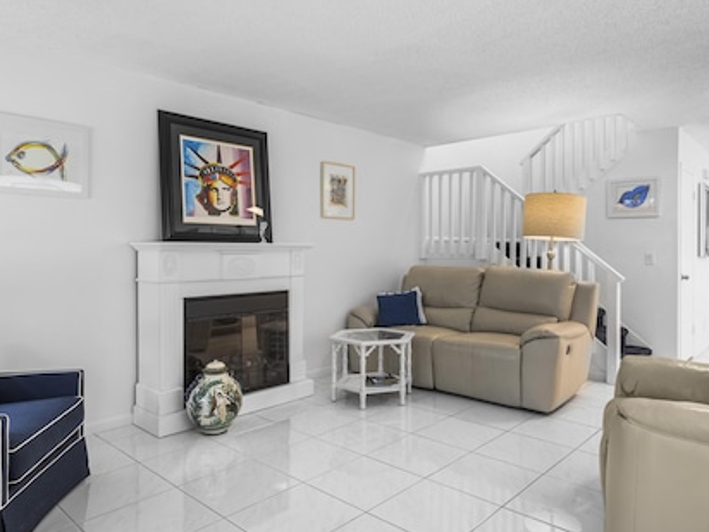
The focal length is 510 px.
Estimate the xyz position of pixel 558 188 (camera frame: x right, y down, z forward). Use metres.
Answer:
(2.29, -0.87, 5.60)

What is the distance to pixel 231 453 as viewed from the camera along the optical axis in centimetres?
316

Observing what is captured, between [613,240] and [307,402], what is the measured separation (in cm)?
351

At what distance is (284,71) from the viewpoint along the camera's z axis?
3.56 meters

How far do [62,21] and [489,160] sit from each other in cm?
489

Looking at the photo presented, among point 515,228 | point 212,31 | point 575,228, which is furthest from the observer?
point 515,228

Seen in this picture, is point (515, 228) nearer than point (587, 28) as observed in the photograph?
No

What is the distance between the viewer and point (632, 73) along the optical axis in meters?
3.40

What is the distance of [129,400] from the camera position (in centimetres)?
373

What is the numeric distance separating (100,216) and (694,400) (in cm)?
364

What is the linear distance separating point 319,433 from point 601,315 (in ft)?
10.0

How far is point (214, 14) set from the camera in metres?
2.72

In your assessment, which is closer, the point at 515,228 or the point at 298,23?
the point at 298,23

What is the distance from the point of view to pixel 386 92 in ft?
13.0

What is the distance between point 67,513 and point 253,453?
968 millimetres

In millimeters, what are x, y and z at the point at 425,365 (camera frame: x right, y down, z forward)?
(620, 852, 4383)

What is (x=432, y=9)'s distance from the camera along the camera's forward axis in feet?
8.43

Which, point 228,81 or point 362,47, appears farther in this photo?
point 228,81

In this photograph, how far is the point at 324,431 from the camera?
3517 mm

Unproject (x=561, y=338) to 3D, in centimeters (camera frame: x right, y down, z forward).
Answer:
(153, 53, 369)

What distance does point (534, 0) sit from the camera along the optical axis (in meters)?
2.44

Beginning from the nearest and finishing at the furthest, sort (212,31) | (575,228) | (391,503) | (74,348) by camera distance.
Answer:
(391,503)
(212,31)
(74,348)
(575,228)

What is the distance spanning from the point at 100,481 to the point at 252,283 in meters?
1.70
